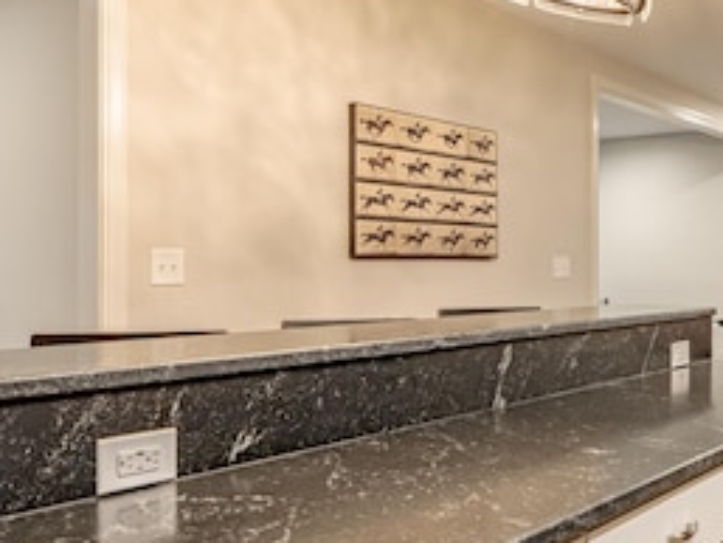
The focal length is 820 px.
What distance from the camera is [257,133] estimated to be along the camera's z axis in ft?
10.4

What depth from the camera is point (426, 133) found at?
12.2 ft

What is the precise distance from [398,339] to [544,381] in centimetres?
49

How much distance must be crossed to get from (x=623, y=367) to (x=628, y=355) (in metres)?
0.04

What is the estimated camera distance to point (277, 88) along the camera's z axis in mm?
3213

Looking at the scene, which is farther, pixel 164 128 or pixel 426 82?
pixel 426 82

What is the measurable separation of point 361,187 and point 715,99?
387 cm

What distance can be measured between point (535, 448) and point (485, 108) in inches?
111

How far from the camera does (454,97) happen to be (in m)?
3.88

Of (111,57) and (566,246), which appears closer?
(111,57)

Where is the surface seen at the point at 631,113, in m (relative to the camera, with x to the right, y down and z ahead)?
(2.29, -1.34, 6.67)

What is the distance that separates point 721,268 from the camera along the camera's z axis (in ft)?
24.0

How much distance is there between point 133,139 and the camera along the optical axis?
2.83m

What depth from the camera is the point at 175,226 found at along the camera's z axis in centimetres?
296

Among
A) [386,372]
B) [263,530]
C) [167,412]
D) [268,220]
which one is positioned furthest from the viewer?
[268,220]

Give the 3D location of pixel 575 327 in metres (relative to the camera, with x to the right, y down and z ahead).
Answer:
(0.55, 0.14, 2.03)

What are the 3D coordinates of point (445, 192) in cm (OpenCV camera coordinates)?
(41, -37, 381)

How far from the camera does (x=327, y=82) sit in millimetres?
3386

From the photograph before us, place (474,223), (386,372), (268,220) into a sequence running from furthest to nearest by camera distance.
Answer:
(474,223), (268,220), (386,372)

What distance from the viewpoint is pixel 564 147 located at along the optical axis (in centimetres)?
448

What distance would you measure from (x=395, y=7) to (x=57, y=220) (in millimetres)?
1624

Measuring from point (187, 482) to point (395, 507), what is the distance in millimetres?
344

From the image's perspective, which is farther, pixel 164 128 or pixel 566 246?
pixel 566 246
